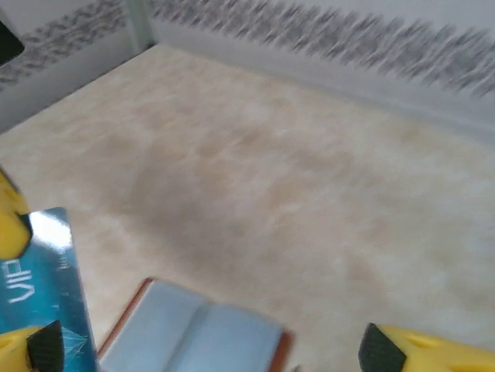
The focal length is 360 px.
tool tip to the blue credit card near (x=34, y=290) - 0.120 meters
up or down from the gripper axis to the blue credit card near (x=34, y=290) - down
